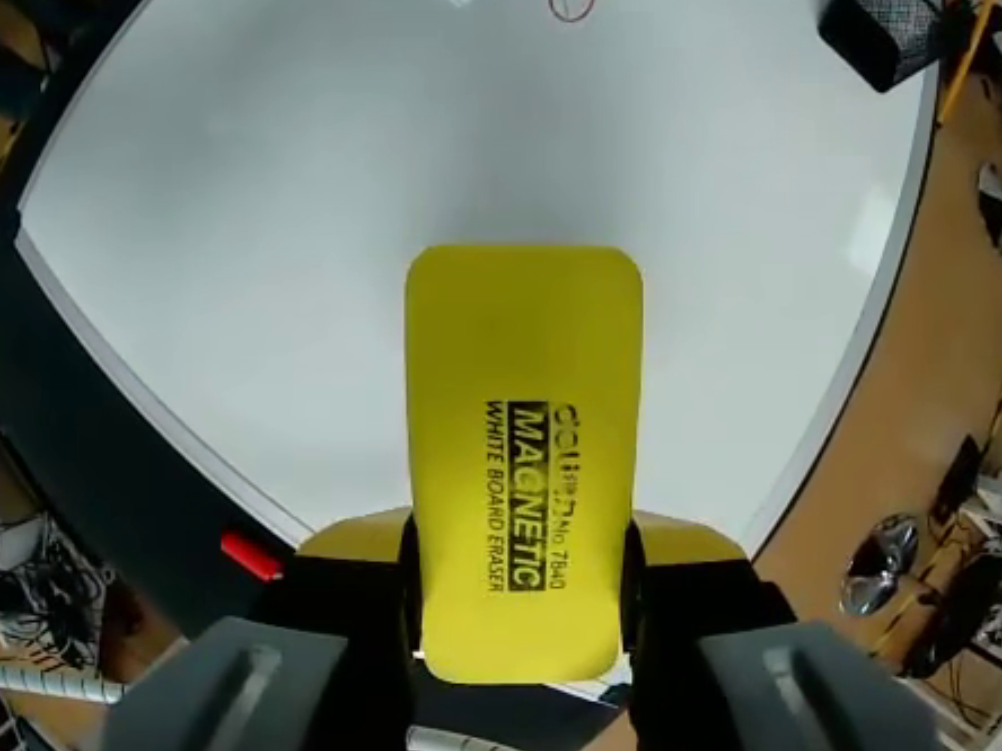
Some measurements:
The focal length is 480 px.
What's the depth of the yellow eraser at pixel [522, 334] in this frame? 9.2 centimetres
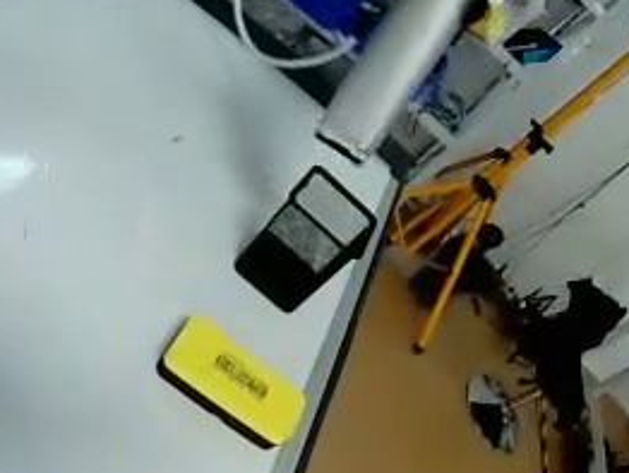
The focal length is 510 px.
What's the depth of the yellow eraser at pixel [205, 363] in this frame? 34.9 centimetres
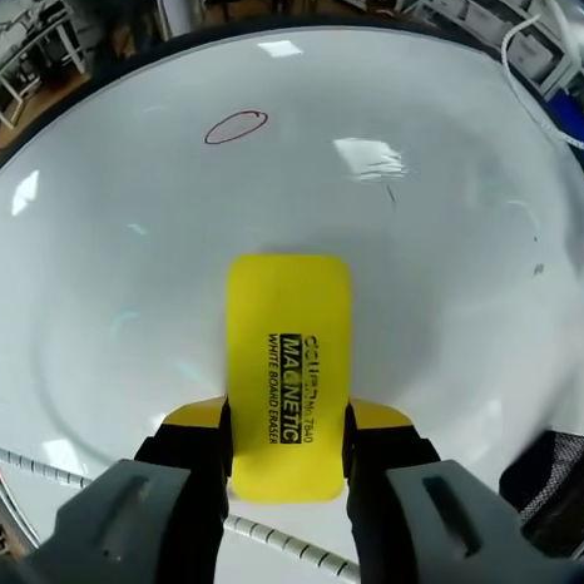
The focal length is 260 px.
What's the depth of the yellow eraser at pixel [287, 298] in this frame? 9.9 centimetres
